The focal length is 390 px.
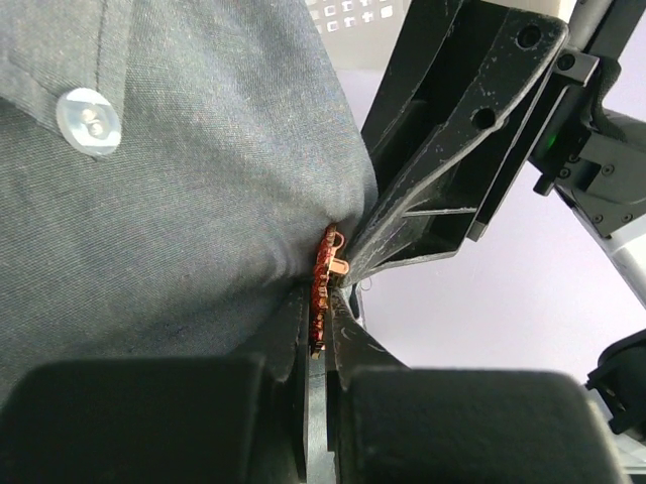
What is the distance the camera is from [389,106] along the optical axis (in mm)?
152

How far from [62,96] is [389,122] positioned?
0.358 ft

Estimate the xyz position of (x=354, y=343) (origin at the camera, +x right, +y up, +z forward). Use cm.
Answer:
(0.7, -2.3, 9.2)

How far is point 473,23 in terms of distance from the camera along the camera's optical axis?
15.0 centimetres

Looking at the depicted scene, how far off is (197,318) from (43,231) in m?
0.05

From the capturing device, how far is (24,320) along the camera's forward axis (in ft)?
0.26

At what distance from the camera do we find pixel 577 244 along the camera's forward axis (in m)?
0.66

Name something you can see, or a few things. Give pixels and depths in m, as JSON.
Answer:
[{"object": "shirt fabric", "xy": [181, 203], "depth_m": 0.099}, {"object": "small orange-red brooch", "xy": [325, 270], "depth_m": 0.127}, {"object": "pale button", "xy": [90, 120], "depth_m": 0.075}]

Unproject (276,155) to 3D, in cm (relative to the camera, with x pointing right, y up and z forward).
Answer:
(-1.4, 2.5, 11.0)

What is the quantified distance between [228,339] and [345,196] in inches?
2.42

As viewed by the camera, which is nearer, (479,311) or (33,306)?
(33,306)

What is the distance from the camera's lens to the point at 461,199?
0.541ft

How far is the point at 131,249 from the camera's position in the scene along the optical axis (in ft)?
0.31

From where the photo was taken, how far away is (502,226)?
2.189ft

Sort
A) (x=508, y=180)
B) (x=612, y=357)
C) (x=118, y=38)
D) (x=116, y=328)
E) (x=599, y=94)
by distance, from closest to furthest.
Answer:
(x=118, y=38)
(x=116, y=328)
(x=508, y=180)
(x=599, y=94)
(x=612, y=357)

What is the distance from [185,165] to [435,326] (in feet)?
2.38

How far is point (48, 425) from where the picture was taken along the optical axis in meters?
0.03

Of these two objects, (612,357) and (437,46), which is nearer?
(437,46)
